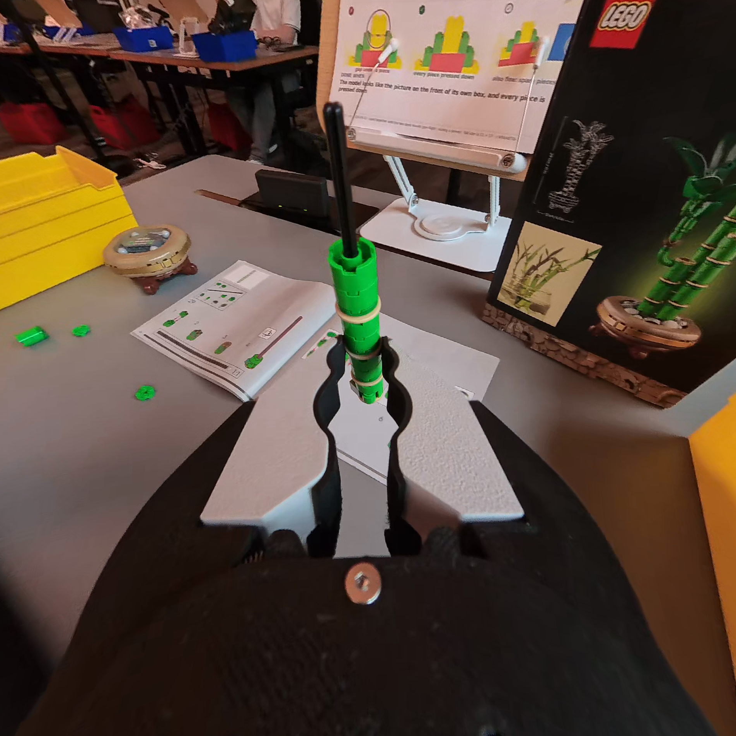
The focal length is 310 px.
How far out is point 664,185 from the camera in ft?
0.658

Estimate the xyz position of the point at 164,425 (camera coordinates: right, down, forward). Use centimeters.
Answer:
(-18.8, 5.3, 29.0)

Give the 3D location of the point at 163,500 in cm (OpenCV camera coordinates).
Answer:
(-4.4, 2.8, 6.7)

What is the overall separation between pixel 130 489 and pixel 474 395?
308 mm

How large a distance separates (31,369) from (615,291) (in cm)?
57.6

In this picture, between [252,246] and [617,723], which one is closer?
[617,723]

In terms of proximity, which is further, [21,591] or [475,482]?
[21,591]

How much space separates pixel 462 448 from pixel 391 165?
1.521 feet

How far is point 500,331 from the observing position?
1.157 feet

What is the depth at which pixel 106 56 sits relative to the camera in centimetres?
225.5

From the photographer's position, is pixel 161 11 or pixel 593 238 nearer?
pixel 593 238

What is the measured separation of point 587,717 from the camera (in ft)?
0.125

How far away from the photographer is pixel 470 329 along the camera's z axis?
1.171 feet

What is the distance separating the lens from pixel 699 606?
0.641ft

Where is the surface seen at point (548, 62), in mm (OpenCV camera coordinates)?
(162, -274, 276)

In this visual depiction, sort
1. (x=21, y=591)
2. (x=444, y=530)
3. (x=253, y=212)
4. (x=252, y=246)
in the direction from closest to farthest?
(x=444, y=530)
(x=21, y=591)
(x=252, y=246)
(x=253, y=212)

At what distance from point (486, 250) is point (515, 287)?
167mm

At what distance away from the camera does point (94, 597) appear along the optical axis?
0.052 meters

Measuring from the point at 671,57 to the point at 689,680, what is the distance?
1.142 feet

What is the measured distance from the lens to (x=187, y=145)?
277.7 cm

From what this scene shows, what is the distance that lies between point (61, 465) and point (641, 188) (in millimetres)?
495

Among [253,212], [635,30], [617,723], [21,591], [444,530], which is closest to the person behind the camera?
[617,723]

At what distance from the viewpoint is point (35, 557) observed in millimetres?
225
